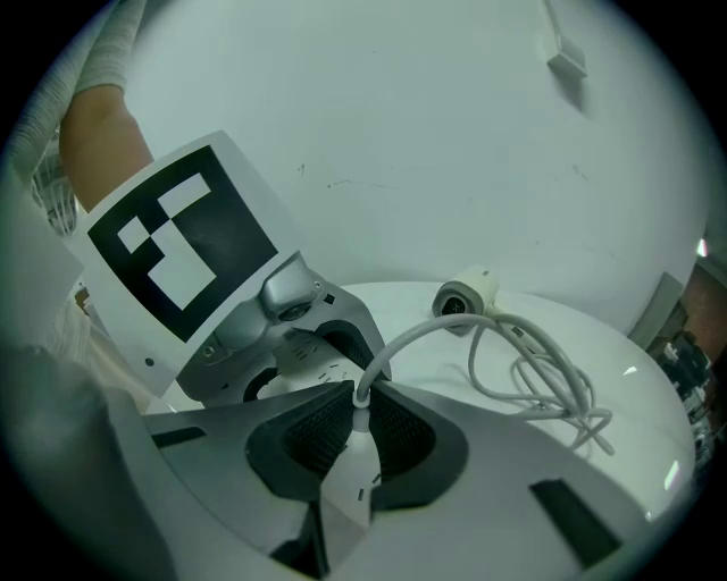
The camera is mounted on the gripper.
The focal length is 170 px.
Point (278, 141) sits 248 mm from the camera.
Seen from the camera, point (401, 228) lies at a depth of 318 mm.
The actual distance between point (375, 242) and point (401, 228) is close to 59 mm.
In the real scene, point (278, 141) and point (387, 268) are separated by 344 mm, point to point.
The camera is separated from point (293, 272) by 90 mm.
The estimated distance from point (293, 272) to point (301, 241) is 19 mm.
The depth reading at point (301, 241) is 92 mm.
